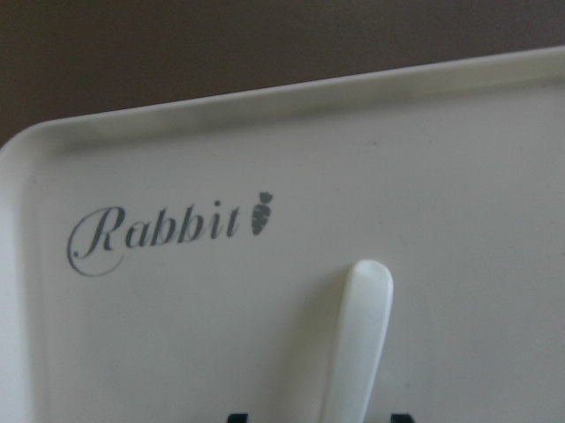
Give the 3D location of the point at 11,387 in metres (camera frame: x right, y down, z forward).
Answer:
(-0.108, 0.070, 0.161)

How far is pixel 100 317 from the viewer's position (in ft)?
0.543

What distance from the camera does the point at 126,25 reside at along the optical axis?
0.173 meters

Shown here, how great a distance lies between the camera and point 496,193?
0.153 m

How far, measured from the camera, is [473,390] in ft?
0.489

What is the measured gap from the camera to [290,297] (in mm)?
158

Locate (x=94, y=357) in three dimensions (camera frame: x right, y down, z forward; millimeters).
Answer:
(-76, 60, 165)

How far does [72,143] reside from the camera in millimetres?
167

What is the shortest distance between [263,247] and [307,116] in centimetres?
5.4

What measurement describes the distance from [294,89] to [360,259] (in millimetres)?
69

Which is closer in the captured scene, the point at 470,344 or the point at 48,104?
the point at 470,344

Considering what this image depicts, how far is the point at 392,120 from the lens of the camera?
158 mm

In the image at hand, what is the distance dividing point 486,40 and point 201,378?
17.2cm

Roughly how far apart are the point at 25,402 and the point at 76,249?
6.4 centimetres

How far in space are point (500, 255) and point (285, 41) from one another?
0.385ft

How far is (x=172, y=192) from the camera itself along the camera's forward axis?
6.52 inches

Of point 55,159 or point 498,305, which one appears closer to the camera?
point 498,305

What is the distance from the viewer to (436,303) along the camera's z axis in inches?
6.00

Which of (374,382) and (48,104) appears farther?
(48,104)

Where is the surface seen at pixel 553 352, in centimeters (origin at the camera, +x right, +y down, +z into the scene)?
(9.7, 5.2, 14.7)

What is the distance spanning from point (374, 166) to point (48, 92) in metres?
0.142
